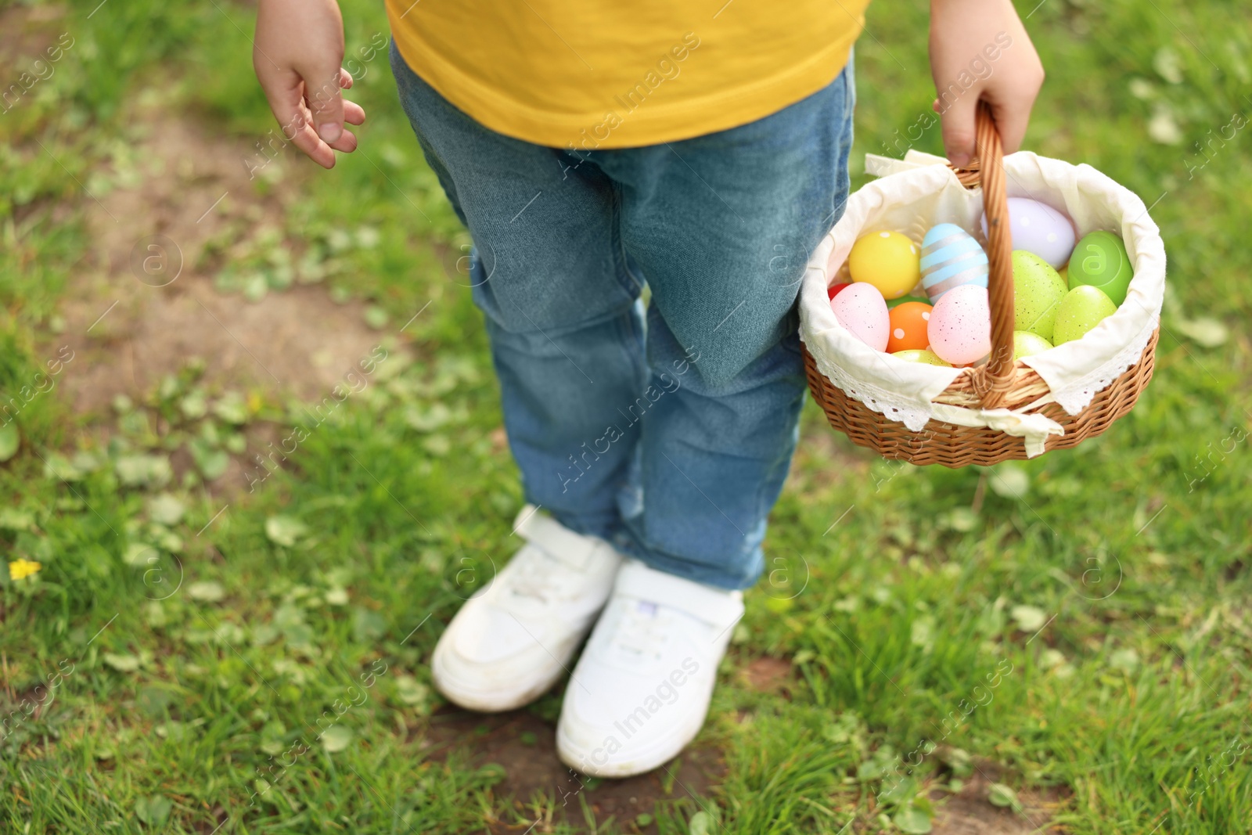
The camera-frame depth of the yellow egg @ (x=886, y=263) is 981 millimetres.
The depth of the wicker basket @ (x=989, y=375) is 839 millimetres.
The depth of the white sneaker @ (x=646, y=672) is 1069 millimetres.
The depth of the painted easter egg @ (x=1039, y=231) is 974 millimetres.
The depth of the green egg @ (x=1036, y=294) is 959 millimetres.
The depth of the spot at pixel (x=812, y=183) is 828 millimetres.
